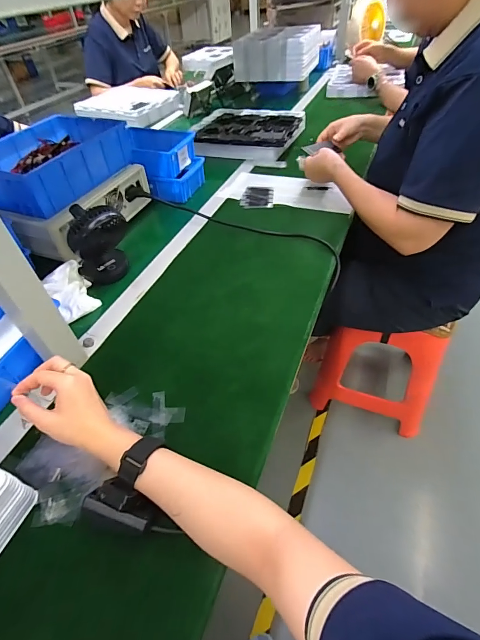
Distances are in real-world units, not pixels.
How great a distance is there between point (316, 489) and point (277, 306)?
2.469 feet

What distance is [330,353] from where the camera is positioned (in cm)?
105.3

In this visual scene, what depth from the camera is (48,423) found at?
36.2 cm

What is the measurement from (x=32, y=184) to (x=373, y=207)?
60.4 cm

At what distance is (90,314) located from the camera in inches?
23.56

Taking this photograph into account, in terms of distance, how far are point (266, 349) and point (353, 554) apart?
826mm

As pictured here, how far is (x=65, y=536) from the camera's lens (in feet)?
1.17

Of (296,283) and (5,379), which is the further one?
(296,283)

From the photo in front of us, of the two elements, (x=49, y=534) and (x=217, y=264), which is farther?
(x=217, y=264)

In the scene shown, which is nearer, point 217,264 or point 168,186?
point 217,264

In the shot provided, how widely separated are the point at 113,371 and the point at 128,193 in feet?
1.49

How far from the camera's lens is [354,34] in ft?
5.35

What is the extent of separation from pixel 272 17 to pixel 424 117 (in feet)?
5.70

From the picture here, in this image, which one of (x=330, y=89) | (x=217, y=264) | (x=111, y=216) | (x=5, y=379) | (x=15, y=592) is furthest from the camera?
(x=330, y=89)

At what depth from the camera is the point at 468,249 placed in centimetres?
68.2

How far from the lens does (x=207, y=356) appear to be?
0.51m

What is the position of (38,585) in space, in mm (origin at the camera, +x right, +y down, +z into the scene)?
(-193, 254, 328)

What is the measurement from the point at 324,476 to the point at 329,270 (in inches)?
29.45

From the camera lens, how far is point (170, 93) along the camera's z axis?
4.461ft

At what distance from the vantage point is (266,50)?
1.30m

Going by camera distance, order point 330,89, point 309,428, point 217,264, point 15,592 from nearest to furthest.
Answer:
point 15,592 → point 217,264 → point 309,428 → point 330,89

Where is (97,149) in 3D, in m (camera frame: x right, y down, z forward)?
(-0.285, -0.340, 0.684)

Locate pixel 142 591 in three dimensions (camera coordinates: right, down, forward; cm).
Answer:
(-9.0, 25.1, 31.8)
